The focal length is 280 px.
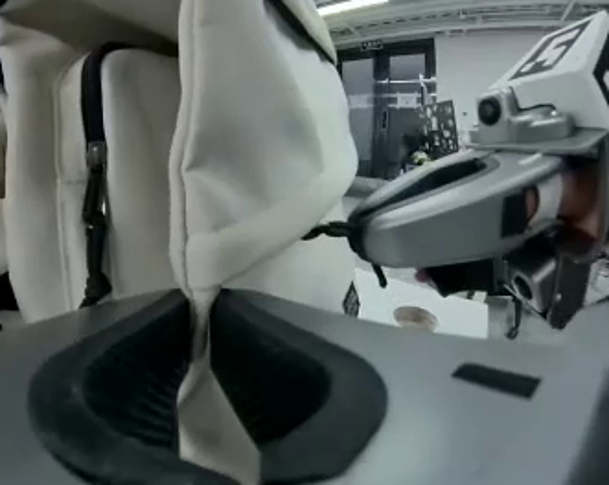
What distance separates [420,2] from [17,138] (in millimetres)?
4550

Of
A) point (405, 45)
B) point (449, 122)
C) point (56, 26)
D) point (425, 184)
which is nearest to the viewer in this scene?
point (56, 26)

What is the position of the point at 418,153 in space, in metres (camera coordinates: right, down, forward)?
(0.678, -0.474, 1.615)

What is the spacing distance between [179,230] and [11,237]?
0.07 m

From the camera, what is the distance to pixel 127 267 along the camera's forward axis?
0.318ft

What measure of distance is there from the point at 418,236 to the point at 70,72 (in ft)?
0.59

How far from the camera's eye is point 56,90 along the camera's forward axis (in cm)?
7.6

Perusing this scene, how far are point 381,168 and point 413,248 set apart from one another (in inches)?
191.49

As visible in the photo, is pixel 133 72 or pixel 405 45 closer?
pixel 133 72

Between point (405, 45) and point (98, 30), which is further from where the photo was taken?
point (405, 45)

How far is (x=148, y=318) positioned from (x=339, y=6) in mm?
3508

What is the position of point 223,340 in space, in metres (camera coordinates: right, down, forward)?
(-0.027, 0.037, 0.102)

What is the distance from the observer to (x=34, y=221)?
0.242ft

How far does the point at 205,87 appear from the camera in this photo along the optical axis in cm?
8.6

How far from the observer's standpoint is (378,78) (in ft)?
14.05

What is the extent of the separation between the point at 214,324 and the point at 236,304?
0.01 metres

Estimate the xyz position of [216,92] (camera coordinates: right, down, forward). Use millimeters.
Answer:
(-30, -56, 90)

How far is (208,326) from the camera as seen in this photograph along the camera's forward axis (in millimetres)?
106

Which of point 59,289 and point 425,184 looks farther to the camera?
point 425,184

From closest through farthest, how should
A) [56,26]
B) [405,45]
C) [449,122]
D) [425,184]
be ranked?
[56,26]
[425,184]
[449,122]
[405,45]

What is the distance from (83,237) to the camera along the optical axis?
87mm

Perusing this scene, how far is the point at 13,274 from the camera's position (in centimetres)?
7.5

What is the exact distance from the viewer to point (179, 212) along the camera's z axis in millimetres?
94
